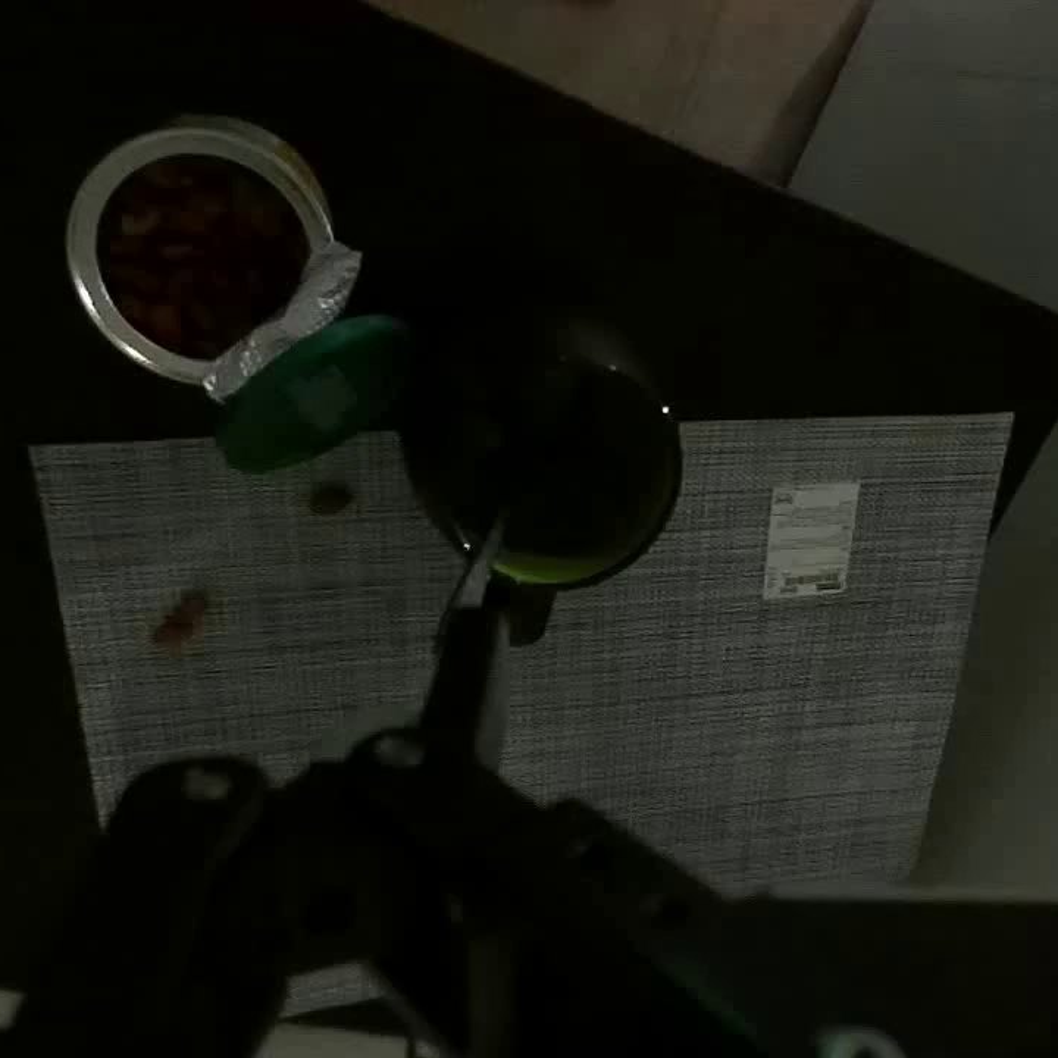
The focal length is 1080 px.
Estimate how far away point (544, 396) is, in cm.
39.8
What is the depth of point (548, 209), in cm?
43.9
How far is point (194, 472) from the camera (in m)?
0.457
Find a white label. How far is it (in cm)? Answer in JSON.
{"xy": [811, 538], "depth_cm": 53.7}
